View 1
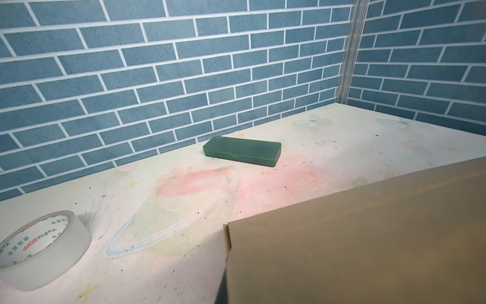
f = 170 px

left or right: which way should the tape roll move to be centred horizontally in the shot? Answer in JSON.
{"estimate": "right"}

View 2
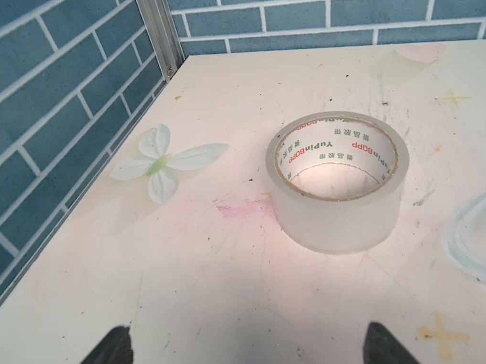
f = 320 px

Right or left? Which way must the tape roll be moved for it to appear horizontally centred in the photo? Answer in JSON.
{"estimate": "left"}

